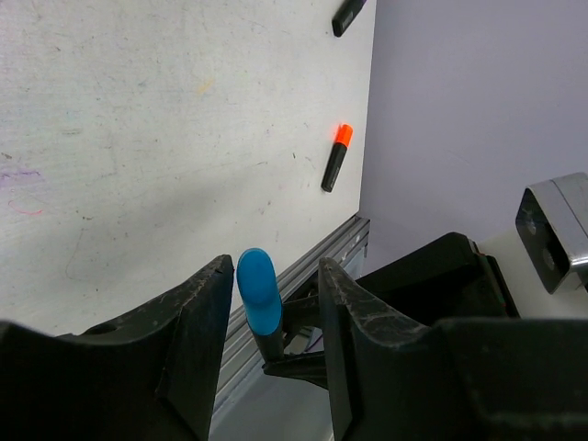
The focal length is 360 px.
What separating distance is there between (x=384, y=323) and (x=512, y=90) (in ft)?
2.132

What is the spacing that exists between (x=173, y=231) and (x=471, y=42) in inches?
22.53

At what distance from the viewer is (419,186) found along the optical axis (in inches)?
27.63

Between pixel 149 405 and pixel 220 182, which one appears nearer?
pixel 149 405

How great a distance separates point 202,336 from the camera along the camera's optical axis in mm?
94

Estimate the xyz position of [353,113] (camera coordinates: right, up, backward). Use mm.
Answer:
(109, 182, -595)

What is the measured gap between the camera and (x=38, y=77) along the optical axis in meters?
0.189

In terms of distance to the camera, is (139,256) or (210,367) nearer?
(210,367)

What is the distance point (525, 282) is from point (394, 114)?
1.839ft

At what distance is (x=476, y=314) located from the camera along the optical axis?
0.598ft

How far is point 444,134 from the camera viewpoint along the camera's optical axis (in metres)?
0.648

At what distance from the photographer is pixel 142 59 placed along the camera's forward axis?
0.787 feet

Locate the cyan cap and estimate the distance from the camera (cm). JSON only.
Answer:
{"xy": [257, 289], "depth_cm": 14.6}

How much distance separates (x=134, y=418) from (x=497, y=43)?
2.283 feet

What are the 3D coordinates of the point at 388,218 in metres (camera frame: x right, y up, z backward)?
(0.212, 0.012, -0.756)

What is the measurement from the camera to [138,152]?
0.252 meters

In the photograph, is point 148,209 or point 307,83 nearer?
point 148,209

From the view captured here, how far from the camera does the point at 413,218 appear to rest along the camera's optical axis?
730 mm
